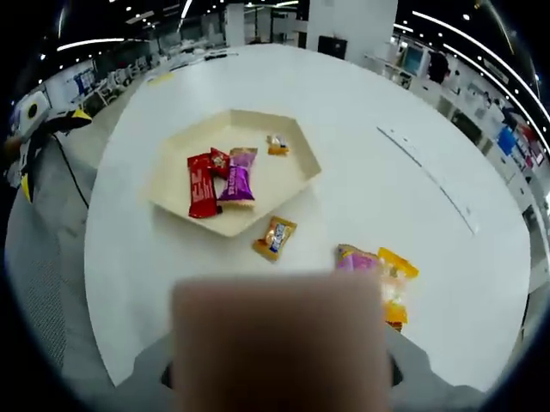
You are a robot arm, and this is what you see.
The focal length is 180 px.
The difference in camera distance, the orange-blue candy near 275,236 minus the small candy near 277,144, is -7.2 centimeters.
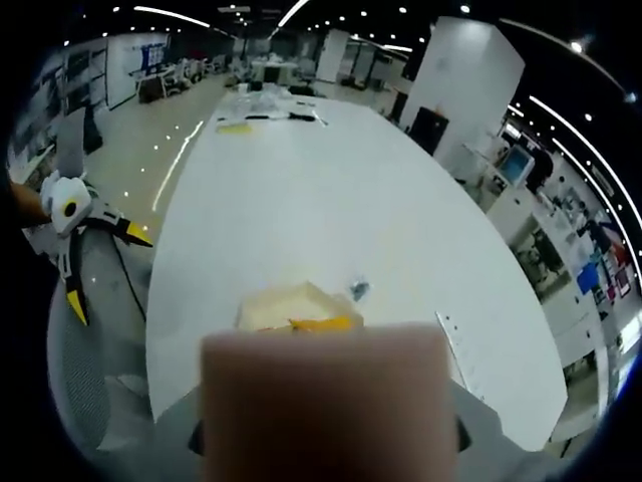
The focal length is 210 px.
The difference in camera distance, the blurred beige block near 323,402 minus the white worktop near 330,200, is -50.7 centimeters.
